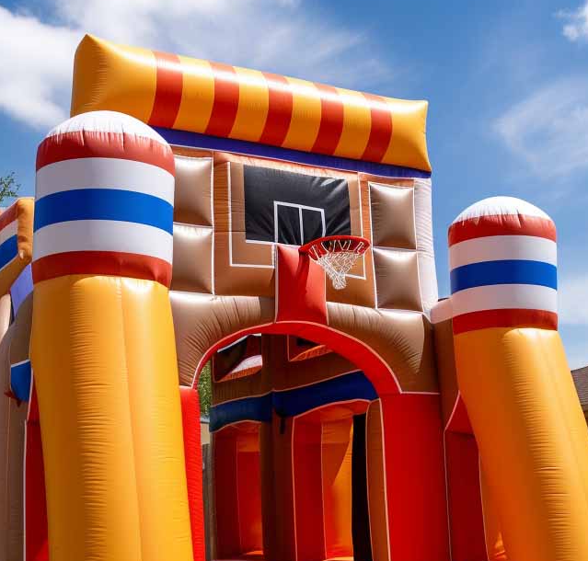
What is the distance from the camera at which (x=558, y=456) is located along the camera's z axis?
6713mm

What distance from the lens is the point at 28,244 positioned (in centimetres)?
746

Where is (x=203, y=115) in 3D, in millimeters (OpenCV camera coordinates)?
(-714, -1303, 7417)

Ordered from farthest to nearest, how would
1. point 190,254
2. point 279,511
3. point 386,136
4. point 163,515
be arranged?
point 279,511, point 386,136, point 190,254, point 163,515

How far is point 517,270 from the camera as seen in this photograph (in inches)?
287

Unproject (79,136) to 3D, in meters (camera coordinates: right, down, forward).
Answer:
(-1.37, -0.92, 5.95)

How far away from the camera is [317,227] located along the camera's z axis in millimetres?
7690

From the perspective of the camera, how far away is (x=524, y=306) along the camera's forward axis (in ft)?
23.7

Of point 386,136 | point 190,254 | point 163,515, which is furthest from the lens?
point 386,136

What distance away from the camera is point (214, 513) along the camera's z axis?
37.0 feet

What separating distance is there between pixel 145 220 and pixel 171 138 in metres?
1.52

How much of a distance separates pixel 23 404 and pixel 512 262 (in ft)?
12.6

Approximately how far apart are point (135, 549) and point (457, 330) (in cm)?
329

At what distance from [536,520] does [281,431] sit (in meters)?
3.88

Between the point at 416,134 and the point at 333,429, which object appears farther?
the point at 333,429

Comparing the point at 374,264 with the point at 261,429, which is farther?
the point at 261,429

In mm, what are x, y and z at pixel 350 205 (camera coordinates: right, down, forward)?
(468, -628, 7923)

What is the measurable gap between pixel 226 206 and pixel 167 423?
7.34 ft

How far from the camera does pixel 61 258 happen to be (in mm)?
5805

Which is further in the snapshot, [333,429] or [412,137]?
[333,429]

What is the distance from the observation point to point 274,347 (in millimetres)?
10433

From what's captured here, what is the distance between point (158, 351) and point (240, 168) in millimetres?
2205

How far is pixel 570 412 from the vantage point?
6991mm
